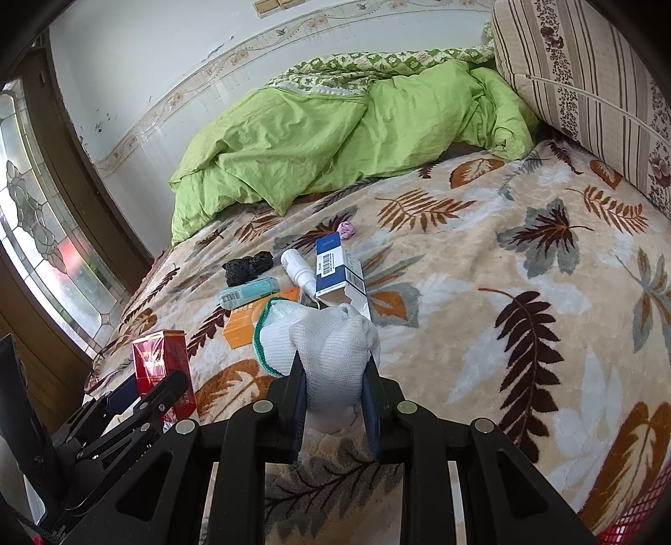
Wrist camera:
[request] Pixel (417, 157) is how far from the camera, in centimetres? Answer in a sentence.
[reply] The distance from the camera to pixel (417, 157) comes out to 49.0 centimetres.
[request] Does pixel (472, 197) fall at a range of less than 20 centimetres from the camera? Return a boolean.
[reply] false
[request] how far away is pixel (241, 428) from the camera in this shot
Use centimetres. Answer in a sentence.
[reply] The range from the camera to pixel (241, 428) is 6.4 centimetres.
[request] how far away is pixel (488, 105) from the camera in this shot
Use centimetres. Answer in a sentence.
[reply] The distance from the camera to pixel (488, 105) is 42.5 centimetres.
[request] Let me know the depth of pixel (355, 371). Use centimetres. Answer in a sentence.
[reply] Measured from the camera, pixel (355, 371) is 10.7 centimetres away.
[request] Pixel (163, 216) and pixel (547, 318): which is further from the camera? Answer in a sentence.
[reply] Out of pixel (163, 216) and pixel (547, 318), the one further from the camera is pixel (163, 216).
